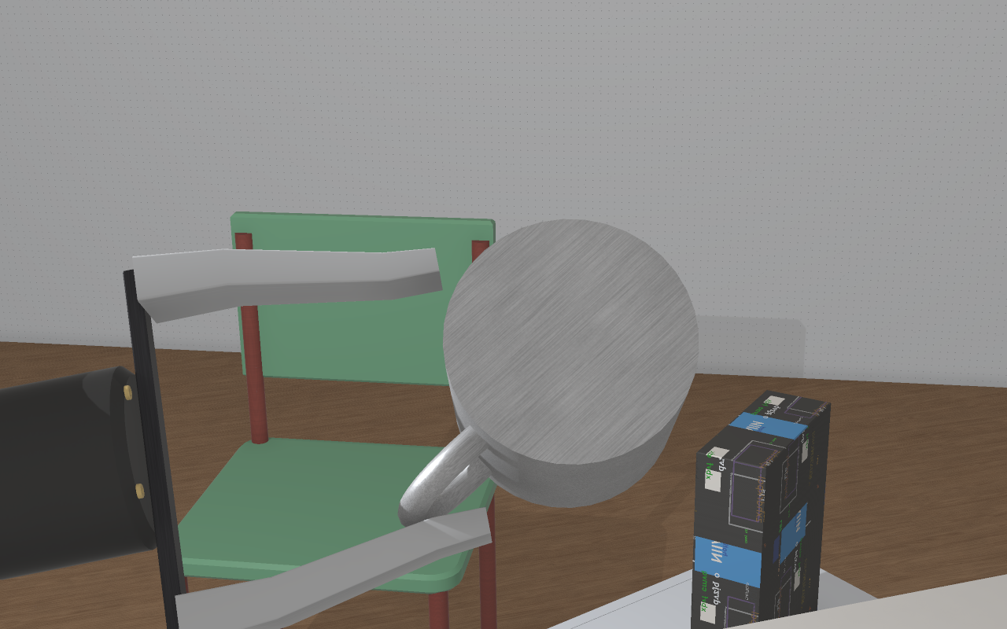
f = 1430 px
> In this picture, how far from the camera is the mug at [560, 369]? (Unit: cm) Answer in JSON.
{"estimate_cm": 46.1}
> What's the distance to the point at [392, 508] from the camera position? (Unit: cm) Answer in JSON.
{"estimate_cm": 214.1}
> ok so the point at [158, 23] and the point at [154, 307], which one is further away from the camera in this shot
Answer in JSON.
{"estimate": "point at [158, 23]"}
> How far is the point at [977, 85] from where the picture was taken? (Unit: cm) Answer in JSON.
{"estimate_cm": 348.3}
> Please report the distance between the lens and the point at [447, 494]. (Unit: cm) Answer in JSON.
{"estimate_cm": 51.0}
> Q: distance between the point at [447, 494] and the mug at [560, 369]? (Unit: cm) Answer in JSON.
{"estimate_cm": 7.8}
